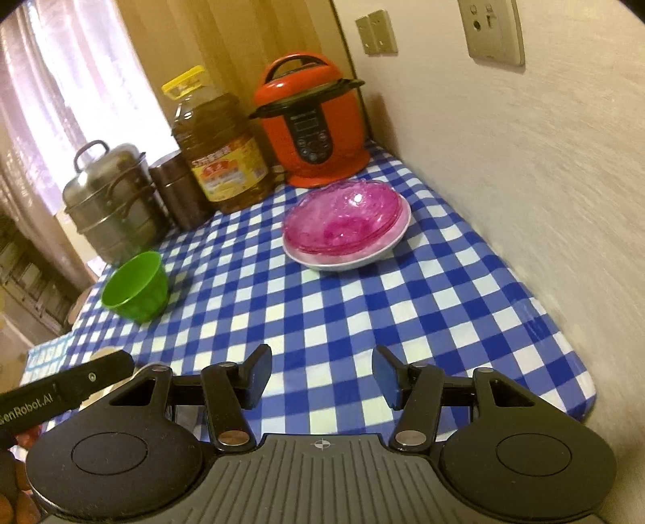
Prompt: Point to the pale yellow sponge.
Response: No pale yellow sponge in this image

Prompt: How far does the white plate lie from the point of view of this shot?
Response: 15.3 inches

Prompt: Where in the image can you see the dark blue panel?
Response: Not visible

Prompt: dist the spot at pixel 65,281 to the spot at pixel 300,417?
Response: 102.5 inches

